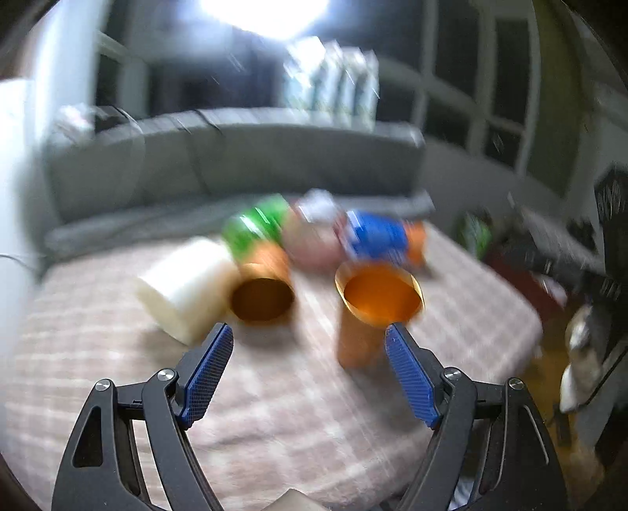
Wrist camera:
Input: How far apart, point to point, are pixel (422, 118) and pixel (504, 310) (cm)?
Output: 144.2 cm
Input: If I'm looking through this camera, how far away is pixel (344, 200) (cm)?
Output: 47.0 cm
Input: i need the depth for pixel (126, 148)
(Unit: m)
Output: 0.289 m
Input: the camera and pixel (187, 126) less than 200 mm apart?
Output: No
